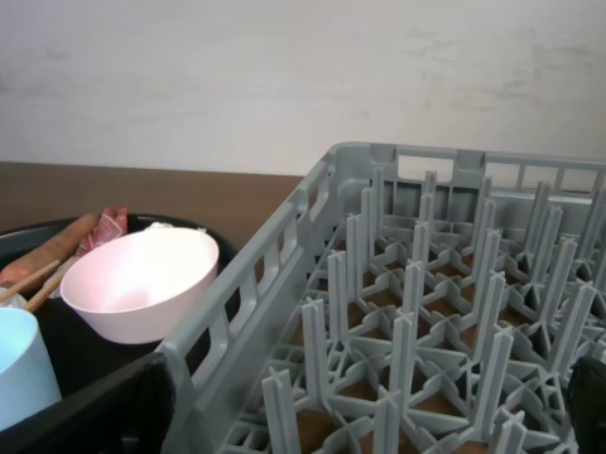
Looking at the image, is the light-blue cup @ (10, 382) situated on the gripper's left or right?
left
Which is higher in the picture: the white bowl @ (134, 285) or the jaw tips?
The white bowl @ (134, 285).
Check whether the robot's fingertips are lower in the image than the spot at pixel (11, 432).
No.
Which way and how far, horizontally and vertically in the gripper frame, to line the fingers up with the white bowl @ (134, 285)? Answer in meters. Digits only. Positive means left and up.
(0.211, -0.132)
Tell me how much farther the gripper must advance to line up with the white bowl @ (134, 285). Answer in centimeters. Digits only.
24.0
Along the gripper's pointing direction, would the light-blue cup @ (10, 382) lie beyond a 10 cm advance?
No.
